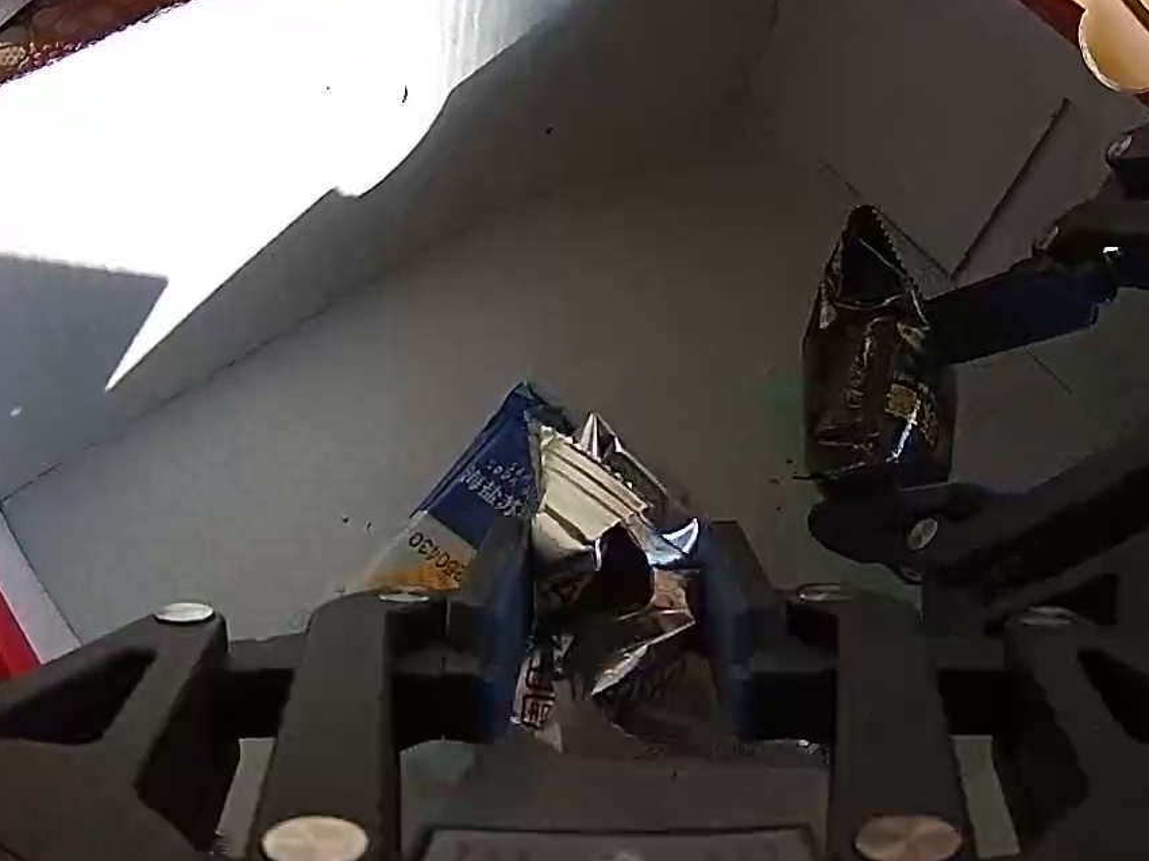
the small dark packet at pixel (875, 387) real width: 3 centimetres
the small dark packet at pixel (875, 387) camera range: 21 centimetres
